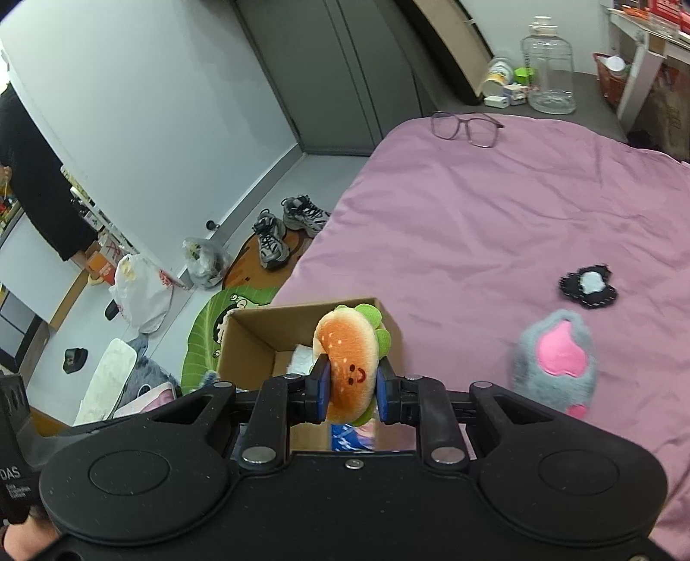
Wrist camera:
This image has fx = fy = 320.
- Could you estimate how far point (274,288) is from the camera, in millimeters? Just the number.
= 1078
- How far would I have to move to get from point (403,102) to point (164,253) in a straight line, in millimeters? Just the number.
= 1125
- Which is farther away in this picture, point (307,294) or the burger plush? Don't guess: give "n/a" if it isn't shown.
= point (307,294)
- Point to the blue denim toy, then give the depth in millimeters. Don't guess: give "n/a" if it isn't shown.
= n/a
